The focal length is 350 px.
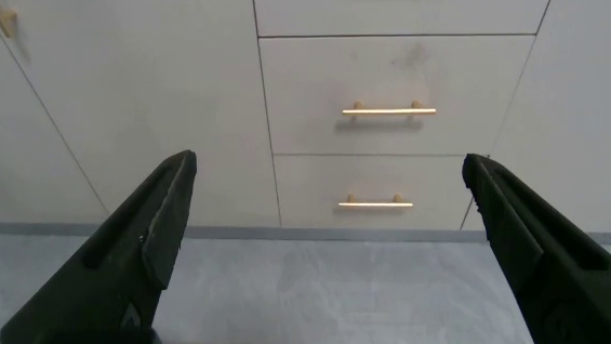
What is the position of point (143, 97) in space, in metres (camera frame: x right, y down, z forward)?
(-0.285, -0.131, 0.620)

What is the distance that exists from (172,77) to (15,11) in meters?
0.235

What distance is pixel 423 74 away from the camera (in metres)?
0.566

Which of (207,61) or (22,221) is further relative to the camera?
(22,221)

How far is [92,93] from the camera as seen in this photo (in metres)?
0.617

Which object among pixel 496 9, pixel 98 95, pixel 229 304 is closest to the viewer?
pixel 496 9

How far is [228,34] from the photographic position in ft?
1.750

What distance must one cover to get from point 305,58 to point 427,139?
27.5cm

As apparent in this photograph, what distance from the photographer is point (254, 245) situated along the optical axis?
0.878 m

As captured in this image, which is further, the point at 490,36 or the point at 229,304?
the point at 229,304

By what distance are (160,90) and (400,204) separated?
532 mm

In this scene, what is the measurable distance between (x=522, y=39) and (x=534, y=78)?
0.079 m

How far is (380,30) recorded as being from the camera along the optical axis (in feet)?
1.707

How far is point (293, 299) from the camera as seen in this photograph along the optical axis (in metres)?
0.777

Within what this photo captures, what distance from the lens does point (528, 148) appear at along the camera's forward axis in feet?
2.182

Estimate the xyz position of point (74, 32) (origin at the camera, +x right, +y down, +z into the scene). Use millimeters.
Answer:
(-357, -215, 541)

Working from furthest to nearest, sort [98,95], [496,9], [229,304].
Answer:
[229,304] → [98,95] → [496,9]

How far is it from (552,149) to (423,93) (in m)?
0.296

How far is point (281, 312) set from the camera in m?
0.759

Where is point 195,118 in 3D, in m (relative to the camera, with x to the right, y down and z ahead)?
(-0.202, -0.098, 0.647)

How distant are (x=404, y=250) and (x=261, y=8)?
2.036ft

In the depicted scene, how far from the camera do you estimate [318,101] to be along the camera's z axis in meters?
0.608
